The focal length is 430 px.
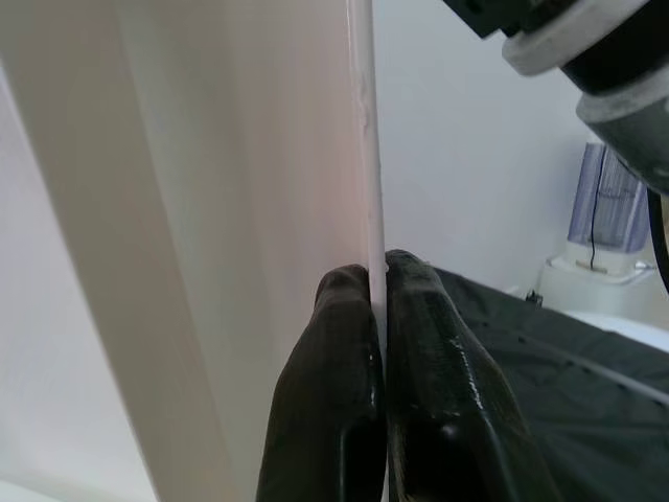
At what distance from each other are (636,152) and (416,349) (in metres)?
0.157

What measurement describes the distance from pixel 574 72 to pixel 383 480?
0.157m

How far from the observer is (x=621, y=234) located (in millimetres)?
883

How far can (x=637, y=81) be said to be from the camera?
0.493 ft

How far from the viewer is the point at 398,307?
0.226 feet

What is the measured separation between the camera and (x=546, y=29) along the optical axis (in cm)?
14.4

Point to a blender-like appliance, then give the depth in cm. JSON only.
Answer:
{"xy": [607, 241], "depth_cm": 89.9}

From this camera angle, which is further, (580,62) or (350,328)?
(580,62)

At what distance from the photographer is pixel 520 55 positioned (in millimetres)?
154

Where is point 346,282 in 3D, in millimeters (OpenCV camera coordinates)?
(1, 6, 78)

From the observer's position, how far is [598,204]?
0.906m

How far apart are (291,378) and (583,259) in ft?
3.344

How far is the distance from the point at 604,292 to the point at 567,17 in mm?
895

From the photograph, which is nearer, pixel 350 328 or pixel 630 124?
pixel 350 328

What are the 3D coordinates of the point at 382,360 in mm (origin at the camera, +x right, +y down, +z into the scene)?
(7, 18, 69)

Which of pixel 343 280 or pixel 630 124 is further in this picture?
pixel 630 124

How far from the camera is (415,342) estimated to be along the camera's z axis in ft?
0.204

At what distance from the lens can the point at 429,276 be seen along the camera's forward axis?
7.5cm
